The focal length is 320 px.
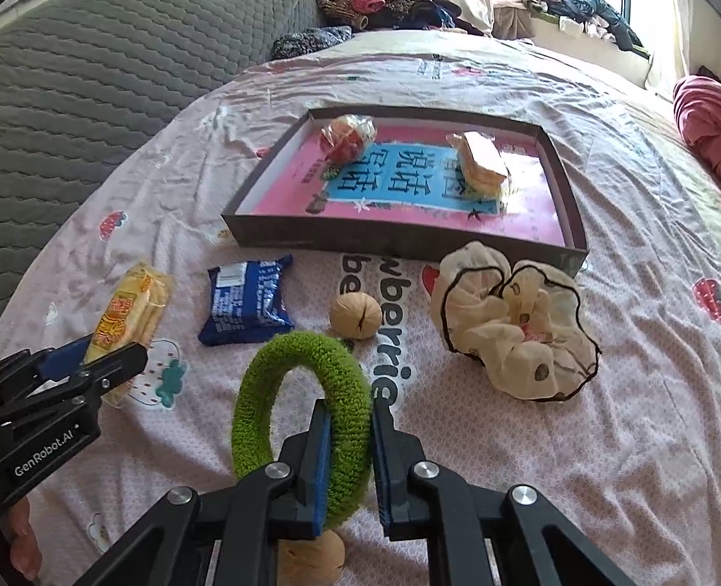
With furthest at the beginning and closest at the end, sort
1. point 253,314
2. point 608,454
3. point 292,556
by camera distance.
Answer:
point 253,314
point 608,454
point 292,556

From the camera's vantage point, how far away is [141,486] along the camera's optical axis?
5.74 inches

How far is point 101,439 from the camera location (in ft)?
0.543

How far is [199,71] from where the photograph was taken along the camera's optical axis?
26.63 inches

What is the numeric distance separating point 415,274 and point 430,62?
64.8 centimetres

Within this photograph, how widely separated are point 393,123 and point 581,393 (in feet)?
1.211

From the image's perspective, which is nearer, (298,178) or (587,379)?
(587,379)

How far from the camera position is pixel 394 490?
6.6 centimetres

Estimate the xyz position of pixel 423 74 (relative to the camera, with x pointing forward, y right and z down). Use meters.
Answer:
(0.522, 0.126, -0.440)

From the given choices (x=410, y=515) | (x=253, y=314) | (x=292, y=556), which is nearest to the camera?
(x=410, y=515)

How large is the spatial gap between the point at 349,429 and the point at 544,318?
129mm

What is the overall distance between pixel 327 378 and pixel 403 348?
0.091 metres

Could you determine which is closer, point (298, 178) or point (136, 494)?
point (136, 494)

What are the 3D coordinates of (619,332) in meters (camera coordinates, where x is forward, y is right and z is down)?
(0.177, 0.190, 0.023)

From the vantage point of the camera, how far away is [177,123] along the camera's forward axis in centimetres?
52.2

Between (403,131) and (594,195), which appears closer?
(594,195)

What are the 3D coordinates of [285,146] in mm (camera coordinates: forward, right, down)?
(348, -88, -177)

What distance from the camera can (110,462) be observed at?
0.154m

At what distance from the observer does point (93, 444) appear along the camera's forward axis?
162 mm

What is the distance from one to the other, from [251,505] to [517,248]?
0.220 metres

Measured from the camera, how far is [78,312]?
0.254 m

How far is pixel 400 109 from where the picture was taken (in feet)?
1.189

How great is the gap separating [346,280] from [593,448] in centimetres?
20.6
